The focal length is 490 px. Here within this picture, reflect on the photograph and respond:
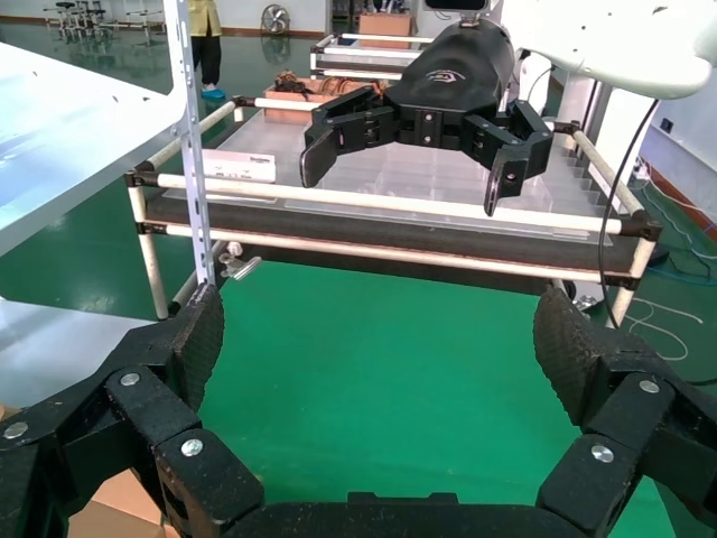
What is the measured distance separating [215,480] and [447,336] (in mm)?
667

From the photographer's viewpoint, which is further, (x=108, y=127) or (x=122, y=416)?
(x=108, y=127)

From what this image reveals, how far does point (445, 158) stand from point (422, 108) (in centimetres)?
105.7

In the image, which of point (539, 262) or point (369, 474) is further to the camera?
point (539, 262)

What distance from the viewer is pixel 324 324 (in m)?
0.732

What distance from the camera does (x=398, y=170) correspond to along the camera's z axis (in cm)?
125.7

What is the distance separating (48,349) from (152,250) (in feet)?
1.187

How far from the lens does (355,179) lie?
3.937 feet

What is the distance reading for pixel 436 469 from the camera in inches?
21.59

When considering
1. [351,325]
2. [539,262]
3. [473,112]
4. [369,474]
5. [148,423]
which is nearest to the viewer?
[148,423]

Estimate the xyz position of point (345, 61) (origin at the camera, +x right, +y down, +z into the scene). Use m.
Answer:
(-0.074, -1.187, 2.789)

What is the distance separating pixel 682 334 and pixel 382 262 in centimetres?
176.1

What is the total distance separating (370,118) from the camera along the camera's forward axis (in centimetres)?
31.9

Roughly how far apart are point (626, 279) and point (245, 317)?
2.473 ft

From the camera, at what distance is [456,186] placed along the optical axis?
3.935 feet

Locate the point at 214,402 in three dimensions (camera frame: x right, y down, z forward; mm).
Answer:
(-179, 167, 603)

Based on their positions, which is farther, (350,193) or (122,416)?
(350,193)

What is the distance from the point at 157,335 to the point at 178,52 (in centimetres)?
62.8

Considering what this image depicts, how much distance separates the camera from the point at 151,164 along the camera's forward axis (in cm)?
113.0

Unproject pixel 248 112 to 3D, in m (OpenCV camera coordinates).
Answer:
(-0.379, -0.537, 1.675)

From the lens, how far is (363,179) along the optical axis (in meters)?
1.202

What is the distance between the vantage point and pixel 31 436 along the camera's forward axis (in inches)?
3.56

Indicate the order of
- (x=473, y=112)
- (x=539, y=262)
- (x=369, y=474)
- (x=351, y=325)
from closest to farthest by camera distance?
(x=473, y=112)
(x=369, y=474)
(x=351, y=325)
(x=539, y=262)
